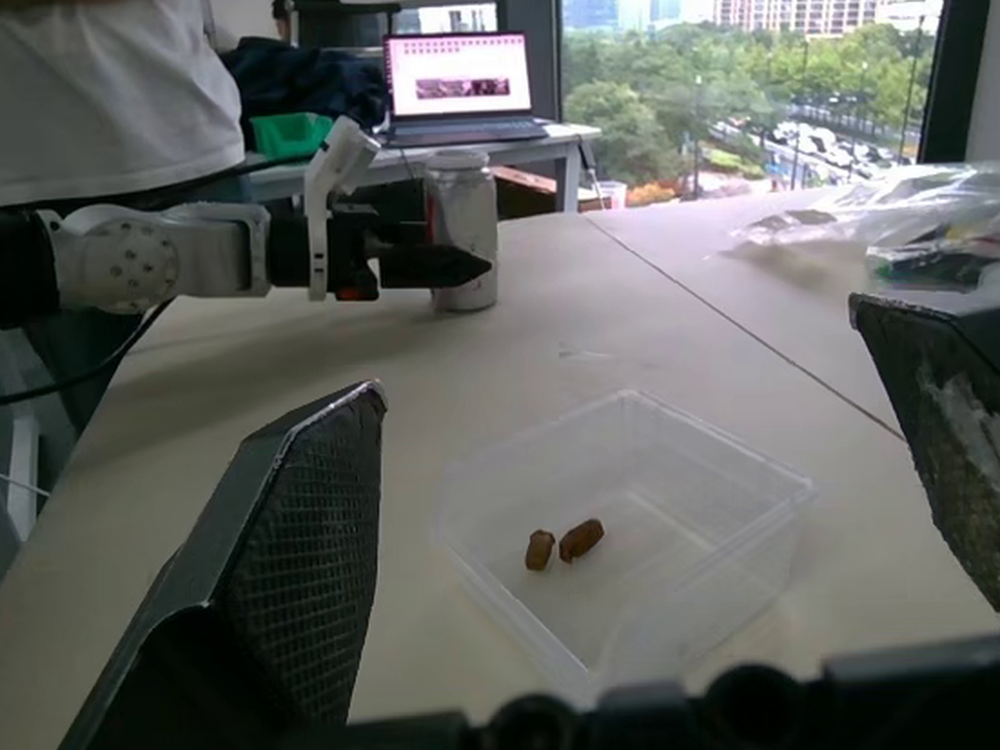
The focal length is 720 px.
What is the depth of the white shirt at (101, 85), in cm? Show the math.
Physical span ≈ 21.8 cm
Edges: (92, 4), (113, 194)
Span in pixels = √((113 − 92)² + (194 − 4)²) = 191 px
Depth = focal length × physical span / span in pixels = 720 × 21.8 / 191 = 82.2 cm
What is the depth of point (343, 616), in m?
0.078
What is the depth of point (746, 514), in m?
0.284
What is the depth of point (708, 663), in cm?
23.9
